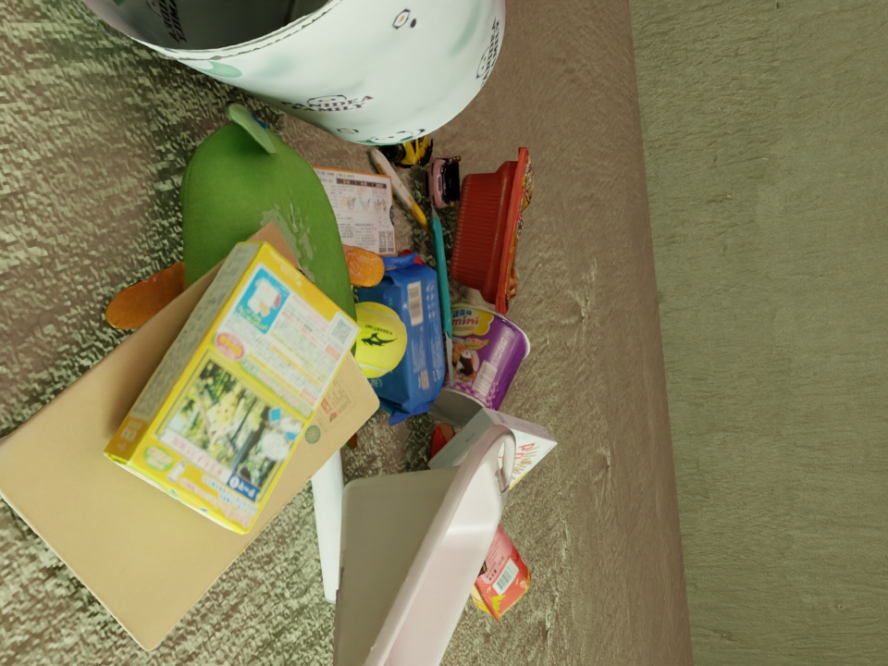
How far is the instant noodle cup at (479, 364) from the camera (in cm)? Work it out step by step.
Edge pixels: (486, 307), (460, 425)
Actual span parallel to the image plane ~ 12.7 cm
Span in the image = sqrt((486 - 460)**2 + (425 - 307)**2) = 121 px
Focal length ~ 850 px
Distance = focal length * actual span / span in the image = 850 * 12.7 / 121 = 89.2 cm
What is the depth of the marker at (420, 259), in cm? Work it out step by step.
Edge pixels: (407, 248), (465, 302)
Actual span parallel to the image plane ~ 8.5 cm
Span in the image = sqrt((465 - 407)**2 + (302 - 248)**2) = 79 px
Distance = focal length * actual span / span in the image = 850 * 8.5 / 79 = 91.5 cm
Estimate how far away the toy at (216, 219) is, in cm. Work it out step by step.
Edge pixels: (104, 312), (354, 310)
Actual span parallel to the image plane ~ 16.6 cm
Span in the image = sqrt((354 - 104)**2 + (312 - 310)**2) = 250 px
Distance = focal length * actual span / span in the image = 850 * 16.6 / 250 = 56.4 cm
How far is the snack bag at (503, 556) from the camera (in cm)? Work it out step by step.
Edge pixels: (430, 440), (514, 604)
Actual span parallel to the image plane ~ 20.3 cm
Span in the image = sqrt((514 - 430)**2 + (604 - 440)**2) = 184 px
Distance = focal length * actual span / span in the image = 850 * 20.3 / 184 = 93.8 cm
